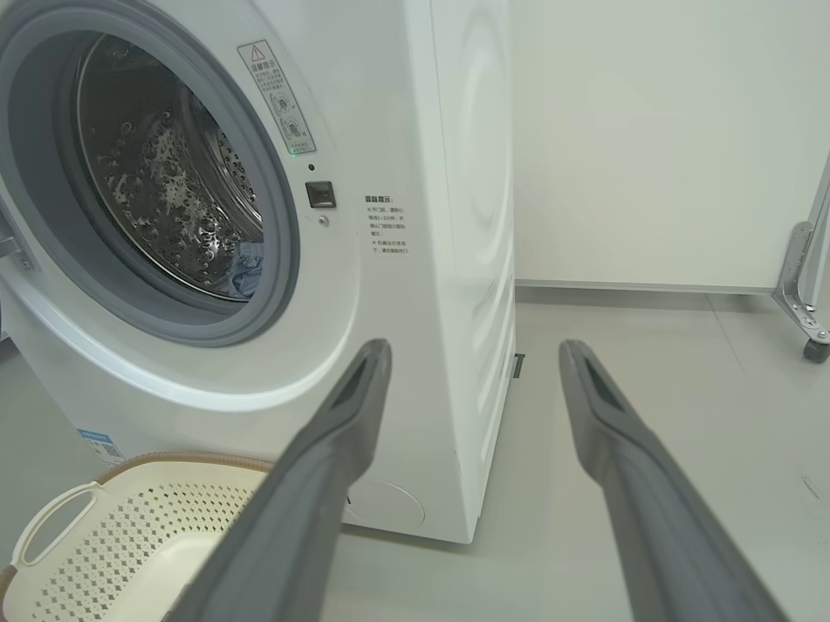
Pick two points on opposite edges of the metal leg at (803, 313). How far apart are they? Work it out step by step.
True size ≈ 22.8 cm
Edges: (789, 241), (812, 360)
Apparent size = √((812 - 789)² + (360 - 241)²) = 121 px
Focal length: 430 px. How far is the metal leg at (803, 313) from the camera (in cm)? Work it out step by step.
Depth = focal length · true size / apparent size = 430 · 22.8 / 121 = 81.0 cm
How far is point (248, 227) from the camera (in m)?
0.705
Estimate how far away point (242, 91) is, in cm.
29.7
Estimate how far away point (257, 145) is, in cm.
31.3
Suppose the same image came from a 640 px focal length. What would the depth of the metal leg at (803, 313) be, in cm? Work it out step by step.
Depth = focal length · true size / apparent size = 640 · 22.8 / 121 = 120.6 cm
